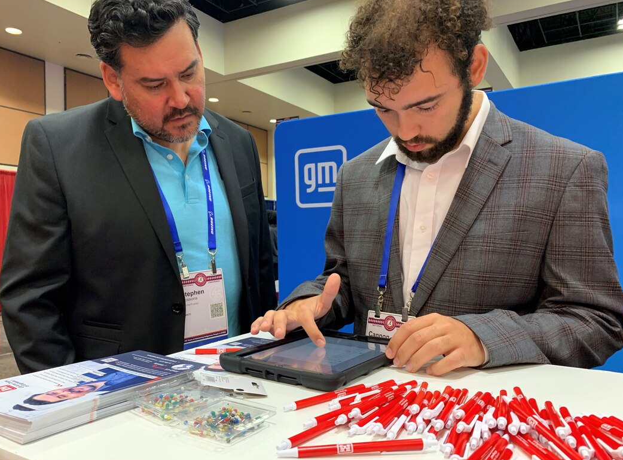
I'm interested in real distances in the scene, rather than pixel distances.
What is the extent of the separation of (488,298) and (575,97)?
1.02 m

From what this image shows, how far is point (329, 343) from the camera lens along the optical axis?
1049mm

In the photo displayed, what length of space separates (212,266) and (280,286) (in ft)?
2.92

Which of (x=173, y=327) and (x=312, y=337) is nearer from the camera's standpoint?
(x=312, y=337)

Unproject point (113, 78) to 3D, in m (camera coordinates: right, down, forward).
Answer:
(-0.65, -0.50, 1.59)

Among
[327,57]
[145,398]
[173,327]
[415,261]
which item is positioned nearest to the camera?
[145,398]

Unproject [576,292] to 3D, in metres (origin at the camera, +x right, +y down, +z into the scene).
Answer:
(0.55, 0.13, 1.02)

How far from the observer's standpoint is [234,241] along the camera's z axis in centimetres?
167

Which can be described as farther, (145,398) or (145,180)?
(145,180)

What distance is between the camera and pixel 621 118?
168 cm

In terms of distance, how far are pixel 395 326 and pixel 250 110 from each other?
9.45 metres

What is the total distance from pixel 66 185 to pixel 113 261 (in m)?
0.27

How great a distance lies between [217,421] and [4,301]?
1011 millimetres

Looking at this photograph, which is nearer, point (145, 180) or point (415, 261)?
point (415, 261)

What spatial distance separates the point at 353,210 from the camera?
1.39 meters

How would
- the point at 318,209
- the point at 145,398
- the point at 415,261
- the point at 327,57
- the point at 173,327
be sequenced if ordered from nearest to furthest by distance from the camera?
the point at 145,398, the point at 415,261, the point at 173,327, the point at 318,209, the point at 327,57

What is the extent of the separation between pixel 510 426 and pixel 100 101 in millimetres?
1586

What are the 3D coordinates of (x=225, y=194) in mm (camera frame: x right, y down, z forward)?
(-303, -124, 1710)

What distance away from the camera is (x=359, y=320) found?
1.36m

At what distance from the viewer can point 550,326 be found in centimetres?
98

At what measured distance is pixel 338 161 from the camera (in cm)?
222

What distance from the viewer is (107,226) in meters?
1.44

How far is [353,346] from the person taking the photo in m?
1.02
